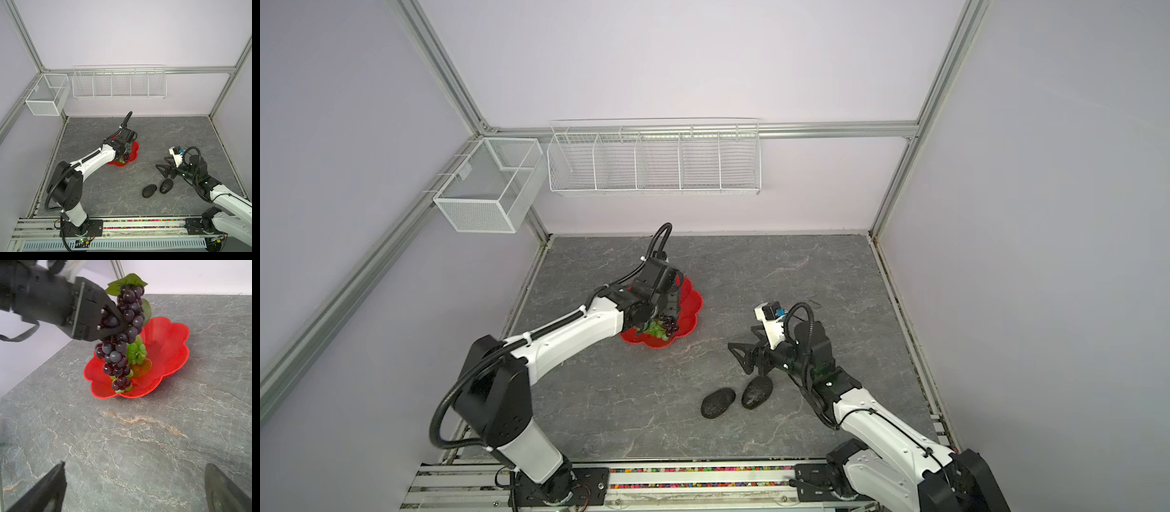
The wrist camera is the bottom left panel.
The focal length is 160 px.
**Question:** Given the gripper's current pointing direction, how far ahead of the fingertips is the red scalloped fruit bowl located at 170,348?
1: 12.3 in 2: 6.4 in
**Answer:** 1

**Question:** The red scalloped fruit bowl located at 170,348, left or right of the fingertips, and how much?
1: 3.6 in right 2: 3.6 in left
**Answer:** 1

